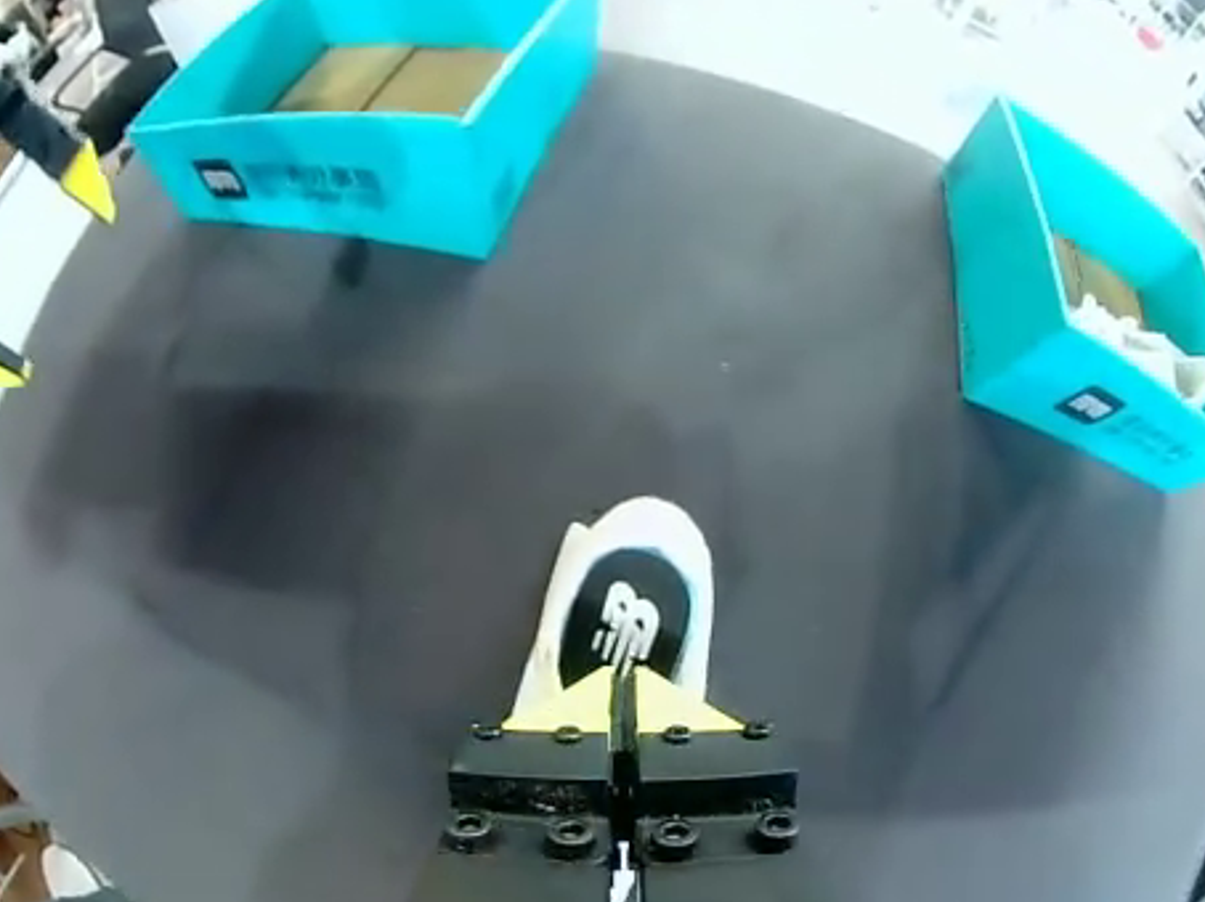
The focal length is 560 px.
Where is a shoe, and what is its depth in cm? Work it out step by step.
Position in the image: (630, 595)
Opposite edges: (541, 611), (713, 592)
Size in the image = √((713 − 541)² + (611 − 592)²) = 173 px
Physical size ≈ 8.5 cm
Depth = focal length × physical size ÷ size in the image = 560 × 8.5 ÷ 173 = 27.5 cm
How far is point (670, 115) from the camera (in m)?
0.476
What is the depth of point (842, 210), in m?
0.459
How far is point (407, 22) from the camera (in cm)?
44.8
